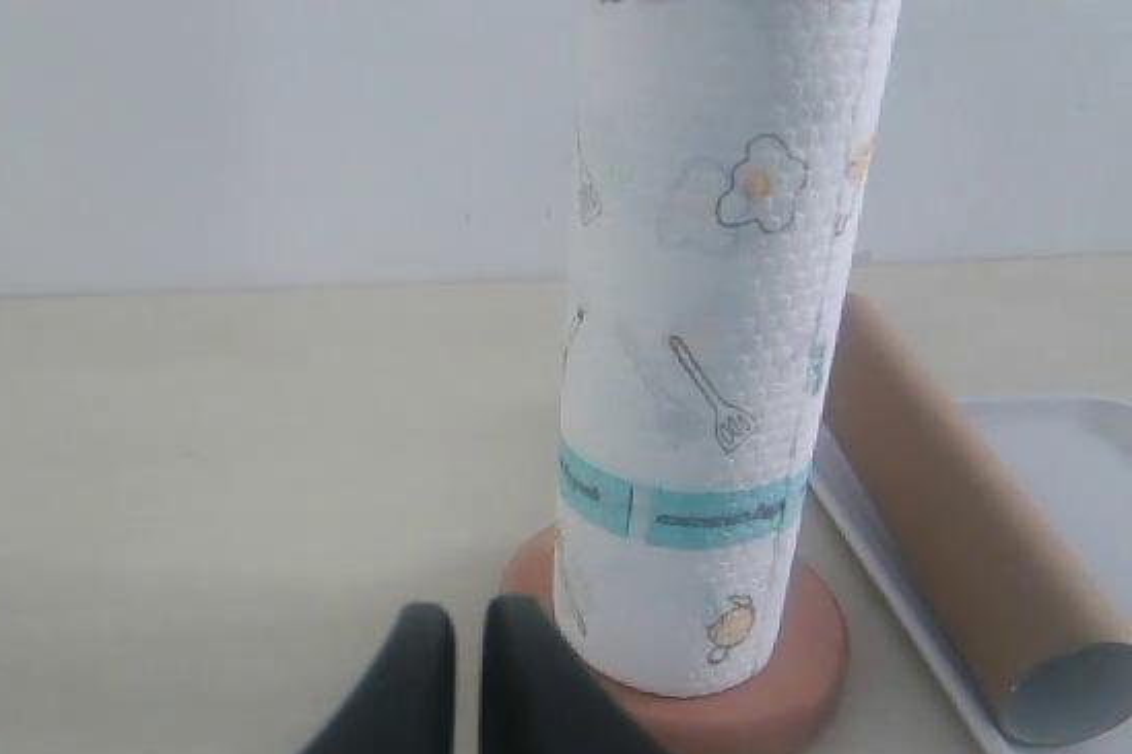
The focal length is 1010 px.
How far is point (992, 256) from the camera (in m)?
0.71
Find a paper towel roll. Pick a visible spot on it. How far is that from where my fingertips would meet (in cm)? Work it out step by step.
Where the fingertips would meet: pixel (482, 719), depth ≈ 12.0 cm
Paper towel roll: pixel (722, 310), depth ≈ 25.1 cm
Forward = object depth − fingertip depth = 25.1 − 12.0 = 13.1 cm
Right of the fingertips ≈ 6.1 cm
Down from the fingertips ≈ -6.6 cm
Total distance = √(forward² + right² + down²) = √(13.1² + 6.1² + (-6.6)²) = 15.9 cm
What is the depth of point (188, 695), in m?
0.37
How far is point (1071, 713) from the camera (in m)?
0.35
